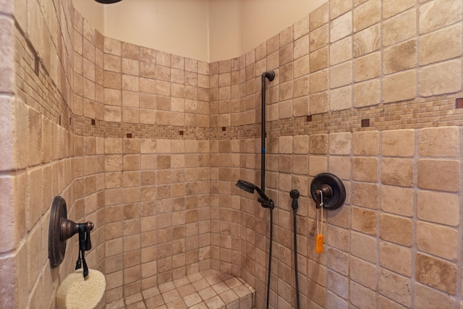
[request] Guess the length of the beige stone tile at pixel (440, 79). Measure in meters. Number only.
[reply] 0.118
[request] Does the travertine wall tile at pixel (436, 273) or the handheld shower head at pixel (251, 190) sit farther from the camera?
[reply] handheld shower head
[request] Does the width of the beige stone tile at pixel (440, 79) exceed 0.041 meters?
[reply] yes
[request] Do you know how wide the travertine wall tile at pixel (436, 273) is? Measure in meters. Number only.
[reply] 0.081
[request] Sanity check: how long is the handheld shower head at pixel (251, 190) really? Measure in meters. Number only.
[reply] 0.197
